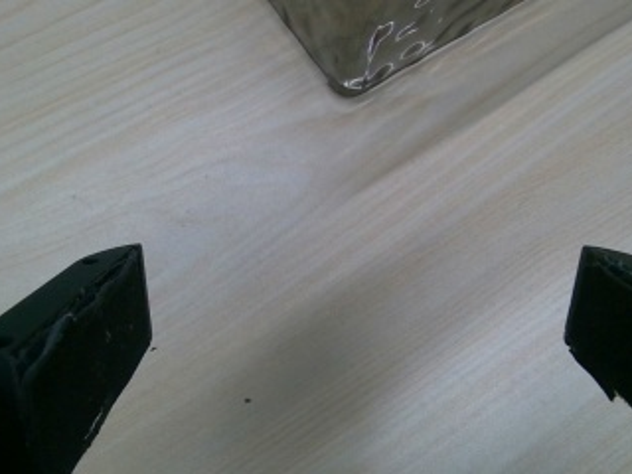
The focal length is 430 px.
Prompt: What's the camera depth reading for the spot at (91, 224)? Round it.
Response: 6 inches.

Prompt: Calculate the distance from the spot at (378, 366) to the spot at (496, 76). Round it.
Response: 5 inches.

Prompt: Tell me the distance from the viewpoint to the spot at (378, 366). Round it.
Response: 6 inches.

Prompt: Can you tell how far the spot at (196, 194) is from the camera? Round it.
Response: 7 inches.

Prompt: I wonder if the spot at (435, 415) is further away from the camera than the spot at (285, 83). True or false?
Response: False.

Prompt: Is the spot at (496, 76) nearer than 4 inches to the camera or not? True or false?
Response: False.

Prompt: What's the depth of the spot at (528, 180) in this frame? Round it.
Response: 7 inches.

